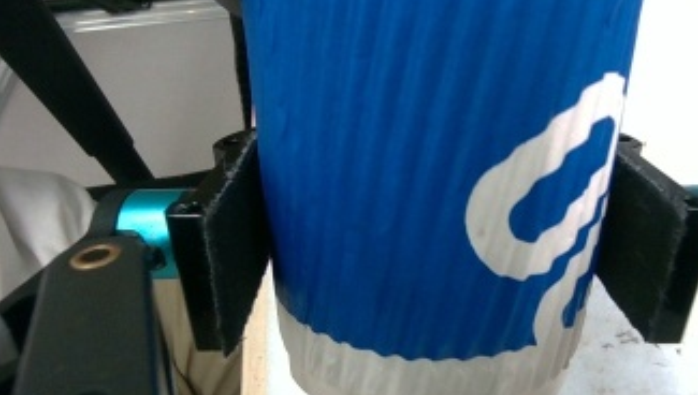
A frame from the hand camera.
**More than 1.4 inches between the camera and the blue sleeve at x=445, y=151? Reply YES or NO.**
YES

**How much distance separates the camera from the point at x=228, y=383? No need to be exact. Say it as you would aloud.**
Fourteen inches

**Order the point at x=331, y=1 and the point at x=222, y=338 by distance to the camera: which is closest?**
The point at x=331, y=1

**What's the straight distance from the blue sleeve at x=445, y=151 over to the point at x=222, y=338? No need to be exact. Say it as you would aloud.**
Two inches

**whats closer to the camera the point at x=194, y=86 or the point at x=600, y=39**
The point at x=600, y=39

